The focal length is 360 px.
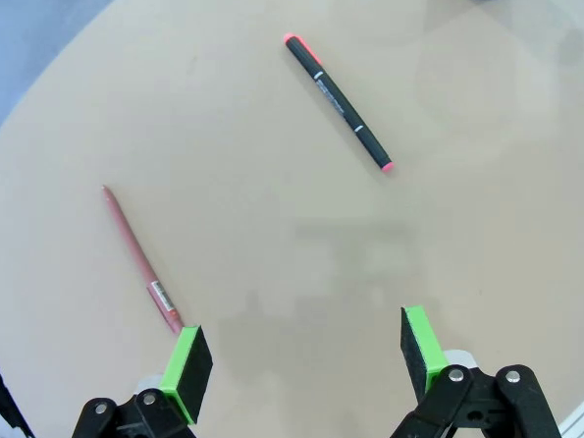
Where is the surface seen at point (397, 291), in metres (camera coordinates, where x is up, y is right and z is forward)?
(-0.050, 0.073, 0.237)

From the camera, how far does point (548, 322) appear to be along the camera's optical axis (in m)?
0.211

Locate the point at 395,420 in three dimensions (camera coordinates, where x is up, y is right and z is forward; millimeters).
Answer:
(-148, 75, 225)

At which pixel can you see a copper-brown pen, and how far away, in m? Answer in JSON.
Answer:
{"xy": [138, 260], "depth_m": 0.270}

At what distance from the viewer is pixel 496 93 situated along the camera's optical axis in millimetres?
237

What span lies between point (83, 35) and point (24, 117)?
0.120m

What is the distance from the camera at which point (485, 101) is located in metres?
0.238

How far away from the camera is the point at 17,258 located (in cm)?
30.6

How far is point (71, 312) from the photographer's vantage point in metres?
0.284

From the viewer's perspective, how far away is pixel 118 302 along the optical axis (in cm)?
27.5

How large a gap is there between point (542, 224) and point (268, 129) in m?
0.222

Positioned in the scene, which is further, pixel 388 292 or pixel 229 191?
pixel 229 191

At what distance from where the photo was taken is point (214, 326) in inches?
10.15

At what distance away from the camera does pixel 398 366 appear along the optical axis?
23.0cm

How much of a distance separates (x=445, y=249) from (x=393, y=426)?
136 mm

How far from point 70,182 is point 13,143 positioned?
13.3cm

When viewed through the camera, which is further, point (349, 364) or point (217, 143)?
point (217, 143)

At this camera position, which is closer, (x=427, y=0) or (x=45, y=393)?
(x=427, y=0)
